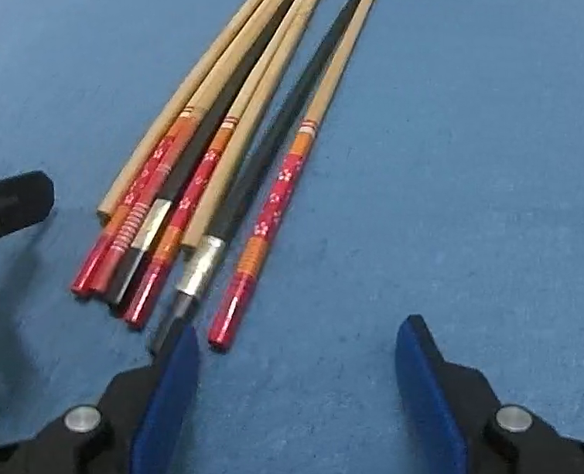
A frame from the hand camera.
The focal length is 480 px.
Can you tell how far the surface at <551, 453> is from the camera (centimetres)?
About 6.3 centimeters
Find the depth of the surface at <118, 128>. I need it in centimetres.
About 18.7 centimeters
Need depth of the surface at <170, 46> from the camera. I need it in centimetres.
About 22.2 centimeters
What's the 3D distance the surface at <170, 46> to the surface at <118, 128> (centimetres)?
About 6.3 centimeters
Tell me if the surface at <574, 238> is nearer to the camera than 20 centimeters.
Yep
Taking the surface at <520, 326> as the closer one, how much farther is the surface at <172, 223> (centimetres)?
About 2.5 centimeters
